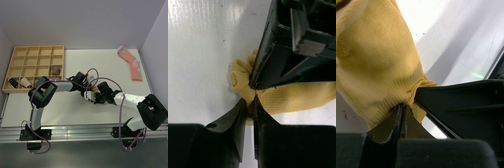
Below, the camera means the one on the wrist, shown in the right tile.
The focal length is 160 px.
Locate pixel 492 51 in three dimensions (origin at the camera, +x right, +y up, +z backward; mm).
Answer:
(151, 68, -334)

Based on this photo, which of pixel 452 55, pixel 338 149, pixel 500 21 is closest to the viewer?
pixel 338 149

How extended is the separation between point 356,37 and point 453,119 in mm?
99

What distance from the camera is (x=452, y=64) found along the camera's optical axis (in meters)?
0.211

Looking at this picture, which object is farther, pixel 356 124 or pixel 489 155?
pixel 356 124

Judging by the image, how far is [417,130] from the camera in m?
0.084

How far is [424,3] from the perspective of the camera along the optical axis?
13.4cm

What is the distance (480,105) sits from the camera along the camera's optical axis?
0.136 meters

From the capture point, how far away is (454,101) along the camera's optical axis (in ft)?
0.466

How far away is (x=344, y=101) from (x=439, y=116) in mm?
79

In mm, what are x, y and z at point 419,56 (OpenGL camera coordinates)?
(-1, 26, -152)

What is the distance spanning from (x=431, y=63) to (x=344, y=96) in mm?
103

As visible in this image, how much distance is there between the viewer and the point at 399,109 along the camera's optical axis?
126mm

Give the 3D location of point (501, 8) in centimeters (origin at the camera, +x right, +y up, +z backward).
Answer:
(14.4, 13.4, -28.7)

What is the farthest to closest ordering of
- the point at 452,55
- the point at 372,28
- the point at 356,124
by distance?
1. the point at 452,55
2. the point at 356,124
3. the point at 372,28

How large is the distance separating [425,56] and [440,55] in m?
0.029

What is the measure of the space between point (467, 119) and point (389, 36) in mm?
92

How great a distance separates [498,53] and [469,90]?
0.912ft

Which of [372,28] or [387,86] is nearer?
[372,28]

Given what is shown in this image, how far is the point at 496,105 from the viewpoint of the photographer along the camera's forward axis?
5.03 inches

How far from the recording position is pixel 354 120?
0.116 meters

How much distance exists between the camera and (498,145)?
0.121 metres

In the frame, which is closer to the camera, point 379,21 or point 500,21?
point 379,21
